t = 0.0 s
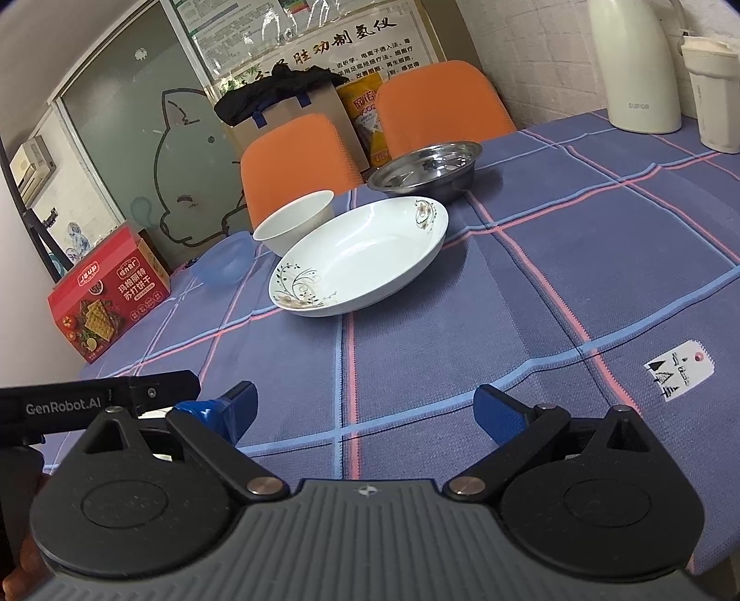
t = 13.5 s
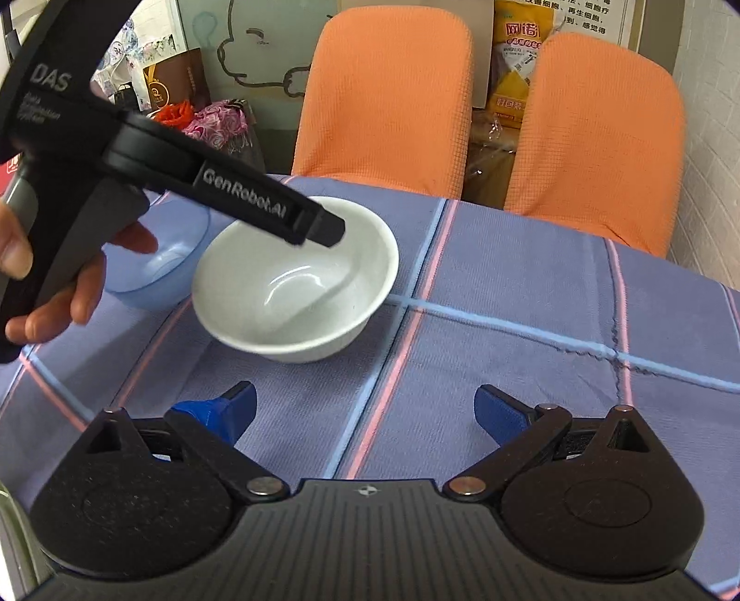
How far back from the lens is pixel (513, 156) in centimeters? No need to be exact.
77
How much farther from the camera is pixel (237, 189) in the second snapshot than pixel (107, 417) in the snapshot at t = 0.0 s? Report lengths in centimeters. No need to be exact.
4
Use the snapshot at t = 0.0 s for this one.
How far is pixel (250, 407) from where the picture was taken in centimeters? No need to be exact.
12
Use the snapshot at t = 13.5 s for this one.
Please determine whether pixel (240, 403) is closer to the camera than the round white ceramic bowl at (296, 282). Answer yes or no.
Yes.
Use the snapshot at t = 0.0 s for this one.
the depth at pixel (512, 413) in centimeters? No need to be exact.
10
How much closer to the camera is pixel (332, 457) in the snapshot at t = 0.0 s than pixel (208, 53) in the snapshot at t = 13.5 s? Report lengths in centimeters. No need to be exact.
92
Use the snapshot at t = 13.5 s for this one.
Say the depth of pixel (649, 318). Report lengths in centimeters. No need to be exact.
19
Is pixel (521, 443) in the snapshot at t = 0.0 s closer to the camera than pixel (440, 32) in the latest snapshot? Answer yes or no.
Yes.
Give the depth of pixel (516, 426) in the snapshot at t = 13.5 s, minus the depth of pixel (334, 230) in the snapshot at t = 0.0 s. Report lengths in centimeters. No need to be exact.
-28
